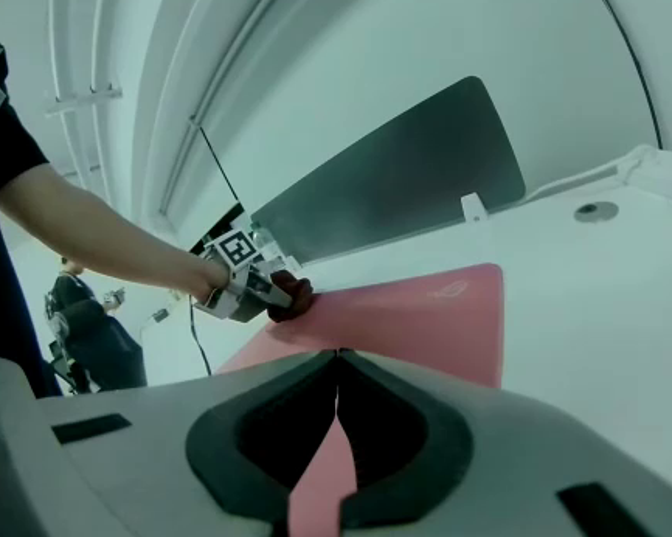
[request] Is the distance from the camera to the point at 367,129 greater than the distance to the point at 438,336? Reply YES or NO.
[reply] YES
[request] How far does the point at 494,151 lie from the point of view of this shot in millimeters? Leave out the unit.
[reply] 326
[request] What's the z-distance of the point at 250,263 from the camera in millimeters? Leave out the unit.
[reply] 419
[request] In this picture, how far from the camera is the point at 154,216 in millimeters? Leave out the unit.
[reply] 2329
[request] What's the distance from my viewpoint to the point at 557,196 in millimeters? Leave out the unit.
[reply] 304
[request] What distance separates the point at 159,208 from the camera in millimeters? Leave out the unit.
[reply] 2284
